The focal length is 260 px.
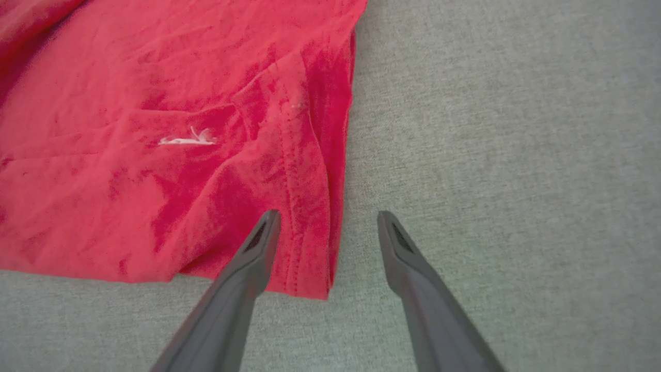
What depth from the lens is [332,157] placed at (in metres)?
0.119

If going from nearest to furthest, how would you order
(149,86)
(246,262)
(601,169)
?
1. (246,262)
2. (601,169)
3. (149,86)

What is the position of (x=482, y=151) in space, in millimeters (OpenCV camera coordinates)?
(72, -16, 117)

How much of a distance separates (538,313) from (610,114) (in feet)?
0.326

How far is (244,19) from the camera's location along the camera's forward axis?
0.477 ft

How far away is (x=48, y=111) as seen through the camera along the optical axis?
0.504 feet

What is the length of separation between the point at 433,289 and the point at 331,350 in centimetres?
7.2

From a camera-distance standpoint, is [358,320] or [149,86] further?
[149,86]

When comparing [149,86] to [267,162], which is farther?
[149,86]

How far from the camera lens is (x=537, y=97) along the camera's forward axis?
4.66 inches

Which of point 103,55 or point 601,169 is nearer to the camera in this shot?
point 601,169

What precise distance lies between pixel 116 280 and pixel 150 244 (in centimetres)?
2.9

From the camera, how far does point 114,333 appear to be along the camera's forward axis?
12.9 centimetres

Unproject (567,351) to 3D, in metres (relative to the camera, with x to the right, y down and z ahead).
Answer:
(0.104, 0.072, 0.103)

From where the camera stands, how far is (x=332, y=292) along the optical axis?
0.118 m

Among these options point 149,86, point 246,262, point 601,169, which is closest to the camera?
point 246,262

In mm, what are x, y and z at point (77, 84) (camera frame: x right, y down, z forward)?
(-162, -65, 156)

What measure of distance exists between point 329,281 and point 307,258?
1.5 centimetres

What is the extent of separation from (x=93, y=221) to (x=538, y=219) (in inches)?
8.58

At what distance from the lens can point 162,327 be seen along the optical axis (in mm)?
126

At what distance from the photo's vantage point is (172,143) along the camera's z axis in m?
0.125

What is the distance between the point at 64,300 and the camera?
0.135 metres

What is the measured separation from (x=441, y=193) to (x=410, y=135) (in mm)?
31
